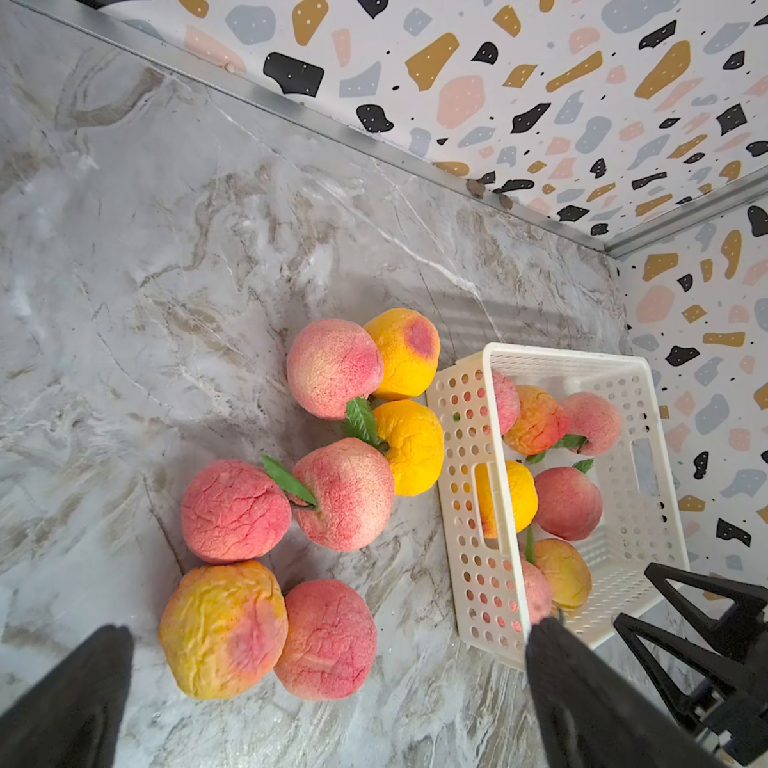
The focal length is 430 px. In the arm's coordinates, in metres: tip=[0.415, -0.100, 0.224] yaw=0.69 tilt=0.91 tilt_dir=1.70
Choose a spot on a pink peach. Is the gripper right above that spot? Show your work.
Pink peach: at (334, 361)
Going straight down, the gripper lands at: (135, 566)
Gap right in the picture ≈ 0.100 m
Gap up in the picture ≈ 0.122 m
Picture right, in the arm's axes = (cos(yaw), sin(yaw)) = (cos(0.69), sin(0.69)) = (0.771, 0.637)
Picture up, in the arm's axes = (-sin(yaw), cos(yaw)) = (-0.637, 0.771)
Move = gap right × picture right + gap up × picture up = 0.100 × (0.771, 0.637) + 0.122 × (-0.637, 0.771) = (-0.001, 0.158) m
Goal = tip + move = (0.415, -0.100) + (-0.001, 0.158) = (0.414, 0.058) m
Distance to move = √((-0.001)² + 0.158²) = 0.158 m
Lined up (within 0.02 m)? 0.158 ≥ 0.02, so no
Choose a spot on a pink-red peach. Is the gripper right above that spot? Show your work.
Pink-red peach: at (326, 662)
Going straight down, the gripper lands at: (135, 566)
Gap right in the picture ≈ 0.100 m
Gap up in the picture ≈ -0.052 m
Picture right, in the arm's axes = (cos(yaw), sin(yaw)) = (cos(0.69), sin(0.69)) = (0.771, 0.637)
Picture up, in the arm's axes = (-sin(yaw), cos(yaw)) = (-0.637, 0.771)
Move = gap right × picture right + gap up × picture up = 0.100 × (0.771, 0.637) + (-0.052) × (-0.637, 0.771) = (0.110, 0.024) m
Goal = tip + move = (0.415, -0.100) + (0.110, 0.024) = (0.525, -0.076) m
Distance to move = √(0.110² + 0.024²) = 0.113 m
Lined up (within 0.02 m)? 0.113 ≥ 0.02, so no
